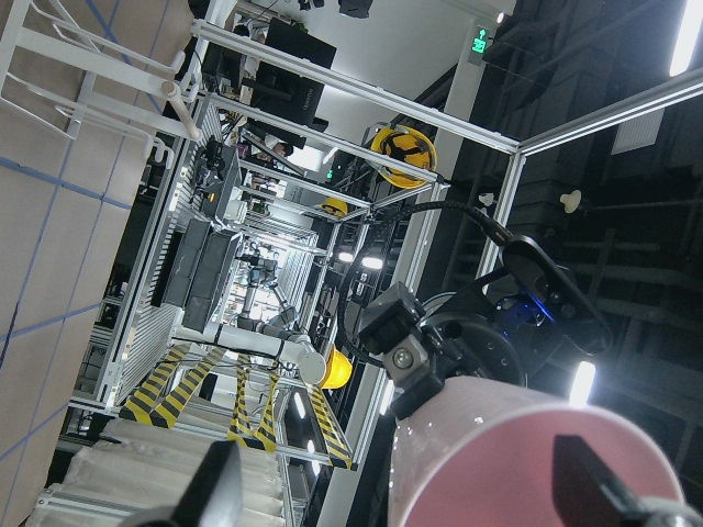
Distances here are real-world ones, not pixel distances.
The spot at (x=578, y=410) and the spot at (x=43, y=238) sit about 33 inches from each other.
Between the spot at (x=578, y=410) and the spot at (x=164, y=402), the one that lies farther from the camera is the spot at (x=164, y=402).
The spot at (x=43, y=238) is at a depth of 30 inches.
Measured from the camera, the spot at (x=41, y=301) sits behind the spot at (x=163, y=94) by 12 inches.
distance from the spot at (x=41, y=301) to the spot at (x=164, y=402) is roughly 52 inches
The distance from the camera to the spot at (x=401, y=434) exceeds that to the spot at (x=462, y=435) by 2 inches.
